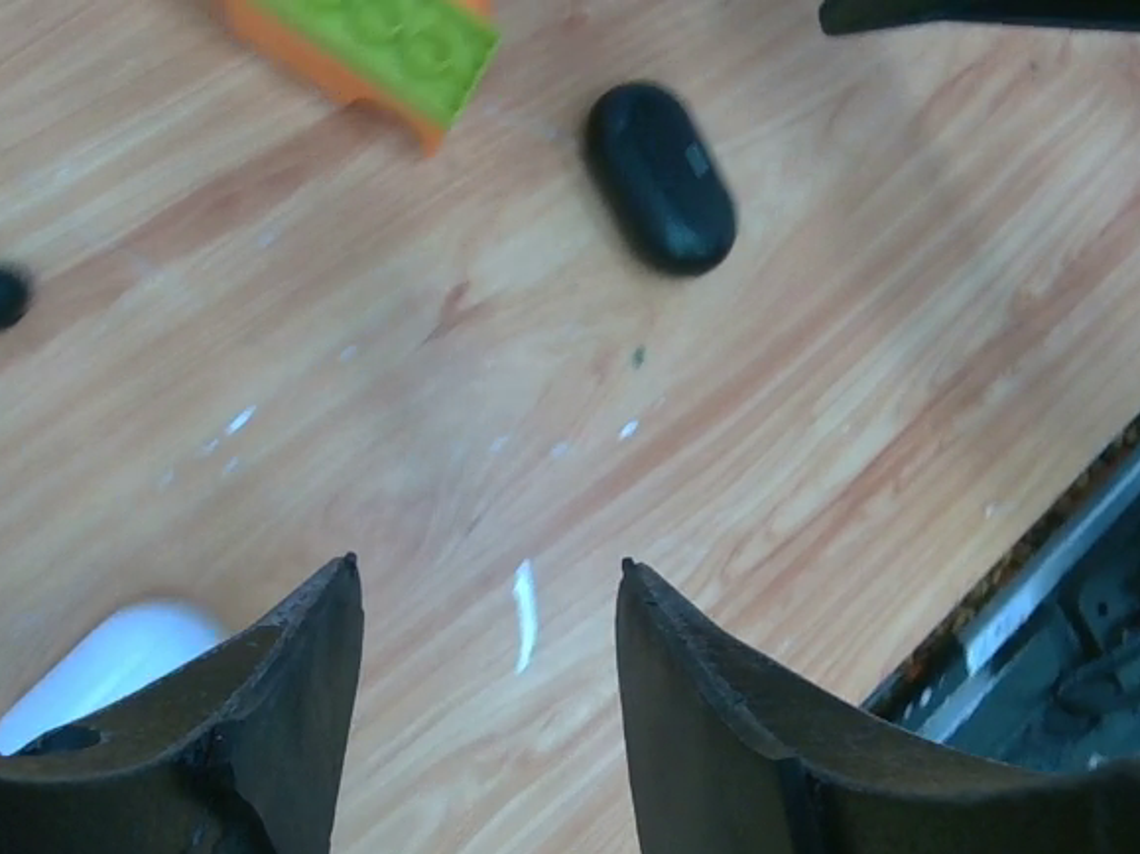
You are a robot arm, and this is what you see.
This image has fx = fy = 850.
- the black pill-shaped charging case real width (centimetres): 3.7
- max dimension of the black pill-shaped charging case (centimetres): 6.6
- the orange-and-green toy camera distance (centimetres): 23.8
